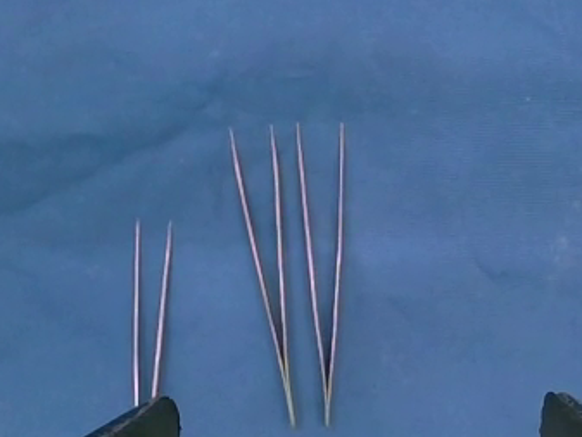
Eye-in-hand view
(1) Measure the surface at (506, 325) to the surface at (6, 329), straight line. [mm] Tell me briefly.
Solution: It comes to 212 mm.
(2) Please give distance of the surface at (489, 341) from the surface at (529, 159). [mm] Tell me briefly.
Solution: Somewhere around 83 mm.
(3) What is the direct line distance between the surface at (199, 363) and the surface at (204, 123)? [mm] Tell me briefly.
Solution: Looks like 101 mm.
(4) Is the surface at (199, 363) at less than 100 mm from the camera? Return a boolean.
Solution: false
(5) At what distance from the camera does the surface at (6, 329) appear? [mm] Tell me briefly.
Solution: I'd estimate 292 mm.
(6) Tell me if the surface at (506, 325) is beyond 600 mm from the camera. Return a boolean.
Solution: false
